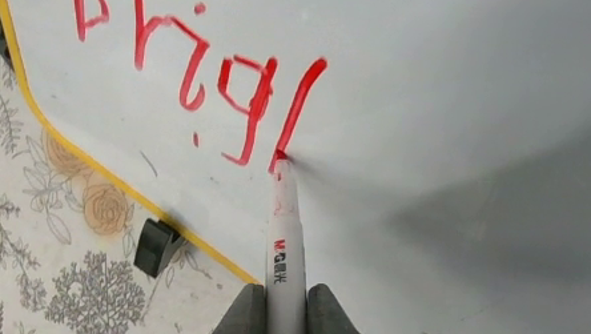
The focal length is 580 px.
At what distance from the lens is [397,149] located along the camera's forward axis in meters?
0.16

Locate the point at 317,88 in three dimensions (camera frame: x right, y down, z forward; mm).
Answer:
(6, -21, 162)

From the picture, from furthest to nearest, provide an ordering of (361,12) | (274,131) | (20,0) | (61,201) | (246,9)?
(61,201), (20,0), (274,131), (246,9), (361,12)

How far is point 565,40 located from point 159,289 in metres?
0.23

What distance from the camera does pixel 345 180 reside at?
177 mm

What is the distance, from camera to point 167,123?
8.57 inches

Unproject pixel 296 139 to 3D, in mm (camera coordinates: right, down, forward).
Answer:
(0, -8, 180)

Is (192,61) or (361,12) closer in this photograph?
(361,12)

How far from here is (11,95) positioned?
12.62 inches

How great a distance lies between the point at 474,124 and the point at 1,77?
10.99 inches

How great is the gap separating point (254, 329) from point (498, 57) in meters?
0.08

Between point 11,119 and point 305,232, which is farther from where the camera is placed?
point 11,119

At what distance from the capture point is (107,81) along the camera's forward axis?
226 mm

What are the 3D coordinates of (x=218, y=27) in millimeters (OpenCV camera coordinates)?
(-22, -40, 172)

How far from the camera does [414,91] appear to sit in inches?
5.65

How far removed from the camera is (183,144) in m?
0.22

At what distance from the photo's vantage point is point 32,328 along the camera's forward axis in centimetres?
30.5

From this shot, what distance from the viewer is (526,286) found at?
157mm

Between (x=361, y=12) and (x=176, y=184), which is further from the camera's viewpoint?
(x=176, y=184)

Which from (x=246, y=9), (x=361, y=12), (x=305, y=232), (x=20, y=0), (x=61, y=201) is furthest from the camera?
(x=61, y=201)

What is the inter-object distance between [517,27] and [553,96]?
0.054 ft

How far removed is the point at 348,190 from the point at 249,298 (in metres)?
0.06

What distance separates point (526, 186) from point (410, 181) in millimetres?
32
